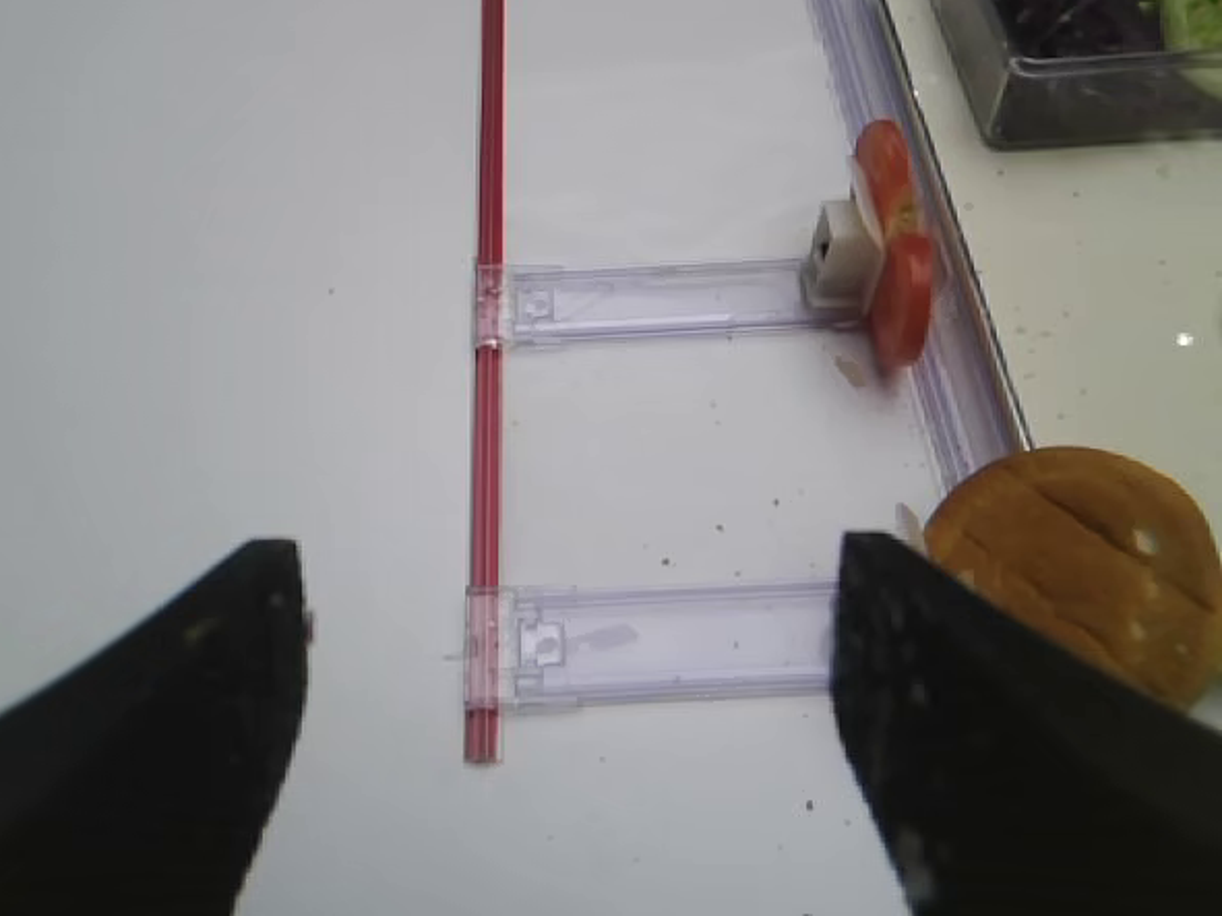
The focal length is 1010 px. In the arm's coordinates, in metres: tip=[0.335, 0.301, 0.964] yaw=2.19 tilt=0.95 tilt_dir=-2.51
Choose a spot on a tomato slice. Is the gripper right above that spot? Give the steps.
Tomato slice: at (902, 296)
Spot straight below the gripper: (570, 863)
Offset right in the image ≈ 0.115 m
Offset up in the image ≈ 0.166 m
Image right, in the arm's axes = (cos(yaw), sin(yaw)) = (cos(2.19), sin(2.19)) = (-0.580, 0.814)
Image up, in the arm's axes = (-sin(yaw), cos(yaw)) = (-0.814, -0.580)
Move = offset right * image right + offset up * image up = 0.115 * (-0.580, 0.814) + 0.166 * (-0.814, -0.580) = (-0.202, -0.003) m
Goal = tip + move = (0.335, 0.301) + (-0.202, -0.003) = (0.133, 0.298) m
Distance to move = sqrt((-0.202)^2 + (-0.003)^2) = 0.202 m
Lined up (within 0.02 m)? 0.202 >= 0.02, so no
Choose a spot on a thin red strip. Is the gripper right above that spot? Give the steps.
Thin red strip: at (484, 553)
Spot straight below the gripper: (570, 863)
Offset right in the image ≈ -0.029 m
Offset up in the image ≈ 0.098 m
Image right, in the arm's axes = (cos(yaw), sin(yaw)) = (cos(2.19), sin(2.19)) = (-0.580, 0.814)
Image up, in the arm's axes = (-sin(yaw), cos(yaw)) = (-0.814, -0.580)
Move = offset right * image right + offset up * image up = -0.029 * (-0.580, 0.814) + 0.098 * (-0.814, -0.580) = (-0.063, -0.080) m
Goal = tip + move = (0.335, 0.301) + (-0.063, -0.080) = (0.272, 0.221) m
Distance to move = sqrt((-0.063)^2 + (-0.080)^2) = 0.102 m
Lined up (within 0.02 m)? 0.102 >= 0.02, so no
